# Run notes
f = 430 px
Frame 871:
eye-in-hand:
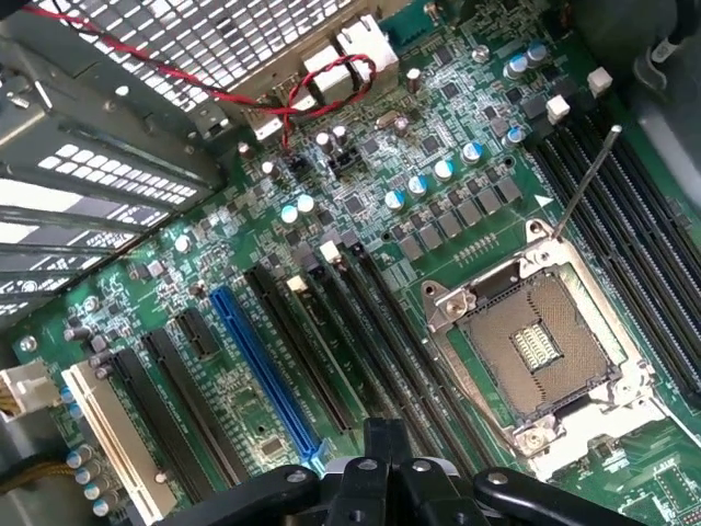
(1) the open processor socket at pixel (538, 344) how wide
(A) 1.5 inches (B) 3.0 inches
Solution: B
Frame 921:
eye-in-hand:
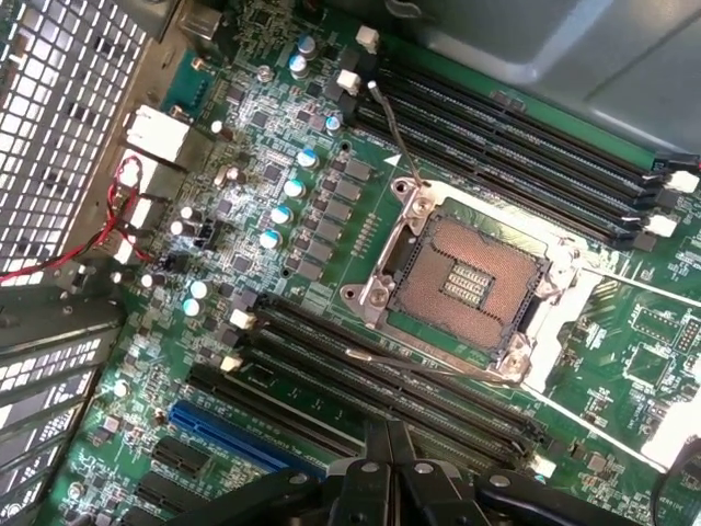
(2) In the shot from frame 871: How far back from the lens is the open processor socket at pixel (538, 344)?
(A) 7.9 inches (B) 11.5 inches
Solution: A
